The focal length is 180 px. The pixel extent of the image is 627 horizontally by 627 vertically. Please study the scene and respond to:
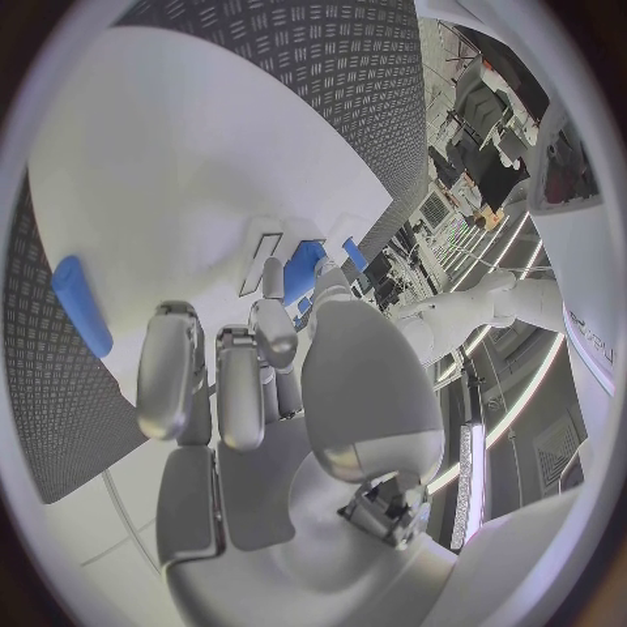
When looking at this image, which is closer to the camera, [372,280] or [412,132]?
[412,132]

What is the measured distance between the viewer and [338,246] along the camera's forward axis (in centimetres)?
25.0

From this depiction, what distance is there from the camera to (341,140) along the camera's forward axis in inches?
4.20

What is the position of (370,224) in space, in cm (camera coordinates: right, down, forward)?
(10.9, -12.4, 28.0)

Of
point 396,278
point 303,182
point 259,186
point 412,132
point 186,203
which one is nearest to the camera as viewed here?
point 186,203

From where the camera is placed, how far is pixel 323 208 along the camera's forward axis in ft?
0.507

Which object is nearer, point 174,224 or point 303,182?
point 174,224

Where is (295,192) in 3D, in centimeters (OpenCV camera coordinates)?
(-0.9, -7.0, 11.7)

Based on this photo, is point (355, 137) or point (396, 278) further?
point (396, 278)

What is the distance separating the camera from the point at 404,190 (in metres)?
0.283

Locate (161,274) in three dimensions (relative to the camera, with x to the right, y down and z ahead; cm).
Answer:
(-8.7, -1.8, 8.2)

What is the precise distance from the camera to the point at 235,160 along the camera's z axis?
71 mm

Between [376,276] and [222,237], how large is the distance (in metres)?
1.804

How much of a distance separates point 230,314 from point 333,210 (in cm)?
13.7

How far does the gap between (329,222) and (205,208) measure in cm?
13.5

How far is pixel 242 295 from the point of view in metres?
0.158

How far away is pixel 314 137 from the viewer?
0.091m

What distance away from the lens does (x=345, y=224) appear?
21.0 cm

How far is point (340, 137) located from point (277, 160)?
55 millimetres

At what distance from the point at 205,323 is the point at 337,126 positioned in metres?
0.171

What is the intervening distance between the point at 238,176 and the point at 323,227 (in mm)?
114

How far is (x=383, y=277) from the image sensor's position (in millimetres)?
1679

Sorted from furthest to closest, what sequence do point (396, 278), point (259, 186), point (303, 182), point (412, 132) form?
1. point (396, 278)
2. point (412, 132)
3. point (303, 182)
4. point (259, 186)
